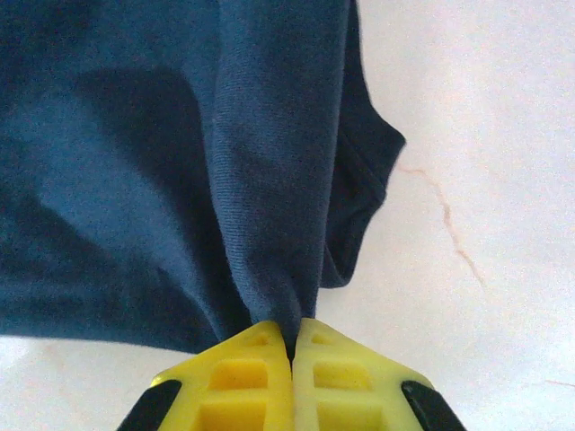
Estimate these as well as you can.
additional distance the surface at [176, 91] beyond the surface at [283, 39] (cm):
6.6
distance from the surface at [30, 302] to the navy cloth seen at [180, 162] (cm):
9.2
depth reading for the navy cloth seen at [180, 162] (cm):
16.6
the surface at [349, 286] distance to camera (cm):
18.4
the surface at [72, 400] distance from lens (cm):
16.6
